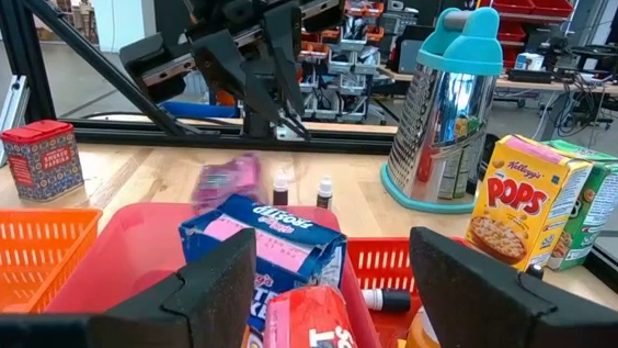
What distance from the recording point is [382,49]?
2096 mm

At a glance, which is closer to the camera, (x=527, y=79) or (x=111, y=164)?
(x=111, y=164)

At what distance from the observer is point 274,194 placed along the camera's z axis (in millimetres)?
437

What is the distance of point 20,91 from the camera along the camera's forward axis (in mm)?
519

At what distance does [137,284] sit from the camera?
0.299m

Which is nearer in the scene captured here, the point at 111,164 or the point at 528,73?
the point at 111,164

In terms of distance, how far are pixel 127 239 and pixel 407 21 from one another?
2.145m

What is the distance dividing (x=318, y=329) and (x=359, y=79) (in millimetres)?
2029

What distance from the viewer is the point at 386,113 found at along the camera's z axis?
3.559 m

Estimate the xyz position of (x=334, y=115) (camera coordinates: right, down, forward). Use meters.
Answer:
(0.153, -0.348, 2.138)

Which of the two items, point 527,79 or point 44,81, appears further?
point 527,79

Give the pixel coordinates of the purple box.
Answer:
(224,179)

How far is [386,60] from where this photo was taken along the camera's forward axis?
2114 millimetres

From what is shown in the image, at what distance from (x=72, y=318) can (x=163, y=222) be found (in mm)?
294

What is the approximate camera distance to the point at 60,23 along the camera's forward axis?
19.97 inches

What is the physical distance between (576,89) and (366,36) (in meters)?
1.375

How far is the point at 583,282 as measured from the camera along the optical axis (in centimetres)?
35.7

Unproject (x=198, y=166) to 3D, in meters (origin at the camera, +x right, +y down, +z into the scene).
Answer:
(-0.170, -0.012, 0.539)

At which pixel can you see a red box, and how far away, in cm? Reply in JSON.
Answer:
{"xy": [312, 333], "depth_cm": 11.5}
